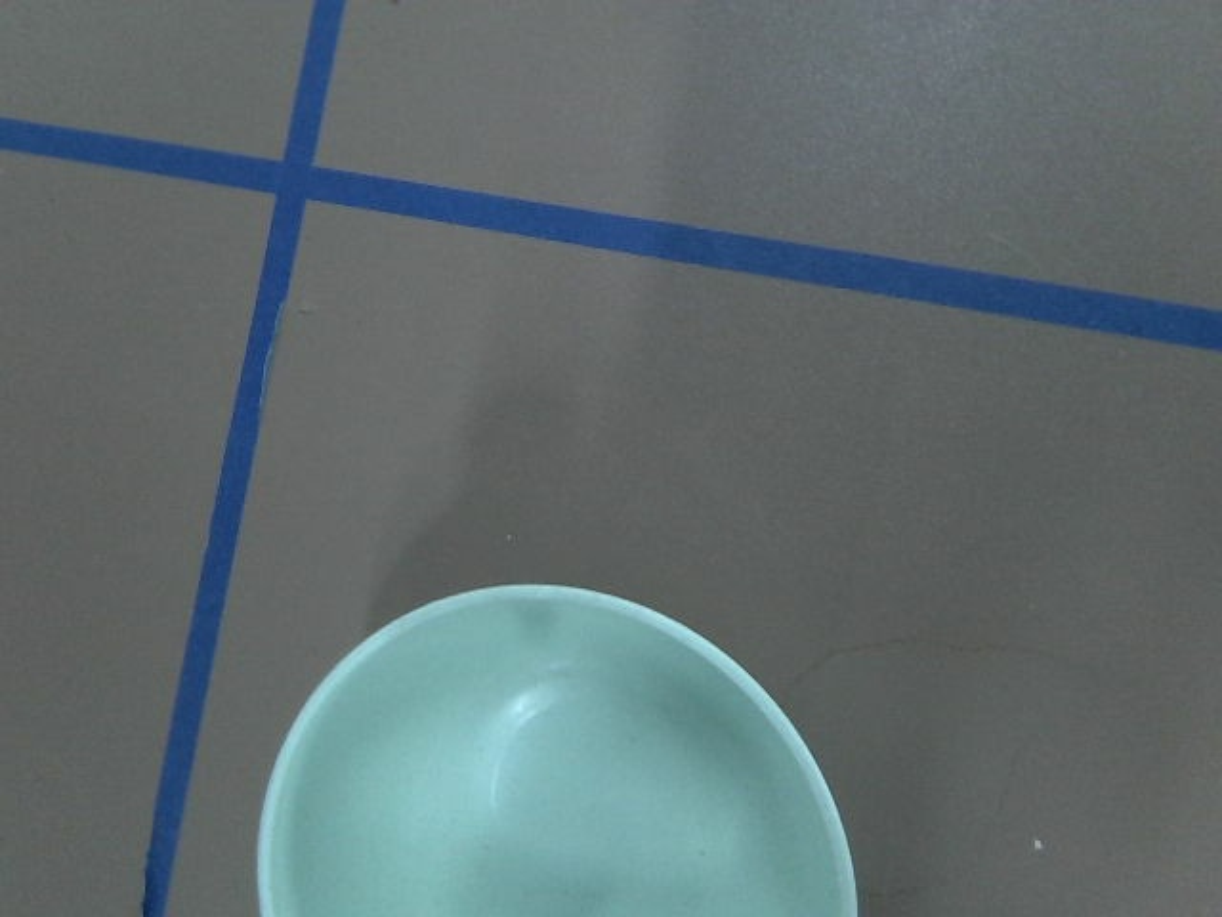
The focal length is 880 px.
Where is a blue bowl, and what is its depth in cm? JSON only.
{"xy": [527, 749], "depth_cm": 24.7}
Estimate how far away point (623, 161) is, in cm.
24.8
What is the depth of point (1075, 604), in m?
0.227
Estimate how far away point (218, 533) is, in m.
0.271
